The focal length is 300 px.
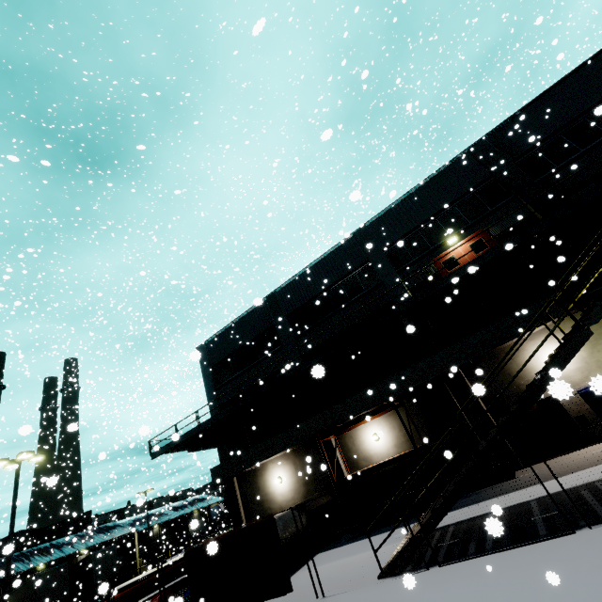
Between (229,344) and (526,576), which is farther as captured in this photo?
(229,344)

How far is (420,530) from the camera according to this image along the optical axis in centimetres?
775

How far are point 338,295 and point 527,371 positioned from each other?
10.6 meters

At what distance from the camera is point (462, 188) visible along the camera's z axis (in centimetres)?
1728

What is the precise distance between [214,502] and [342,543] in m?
63.9

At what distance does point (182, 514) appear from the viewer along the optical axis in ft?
190

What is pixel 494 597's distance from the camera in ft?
16.2

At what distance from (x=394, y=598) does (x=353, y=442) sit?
10812 mm

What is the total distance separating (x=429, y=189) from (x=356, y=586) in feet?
61.8

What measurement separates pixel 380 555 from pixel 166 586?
2023 cm

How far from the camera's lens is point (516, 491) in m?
10.2

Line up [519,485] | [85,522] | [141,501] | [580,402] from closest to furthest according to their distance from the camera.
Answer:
[141,501] < [519,485] < [580,402] < [85,522]

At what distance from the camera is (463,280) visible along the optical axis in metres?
14.5

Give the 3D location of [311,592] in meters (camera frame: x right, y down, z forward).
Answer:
(0.33, 8.78, 9.08)

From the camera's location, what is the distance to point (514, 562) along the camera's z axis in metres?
5.72

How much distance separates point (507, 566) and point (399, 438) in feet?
33.9

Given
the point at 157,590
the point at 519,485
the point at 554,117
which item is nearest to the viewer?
the point at 519,485

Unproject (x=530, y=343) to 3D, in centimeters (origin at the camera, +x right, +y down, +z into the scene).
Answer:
(1054, 196, 1379)

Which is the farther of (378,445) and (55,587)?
(55,587)

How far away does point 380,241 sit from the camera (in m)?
19.2

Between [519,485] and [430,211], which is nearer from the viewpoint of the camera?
[519,485]

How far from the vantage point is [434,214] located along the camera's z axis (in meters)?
17.8

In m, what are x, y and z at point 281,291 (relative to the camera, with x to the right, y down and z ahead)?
(-1.44, -0.74, 22.53)
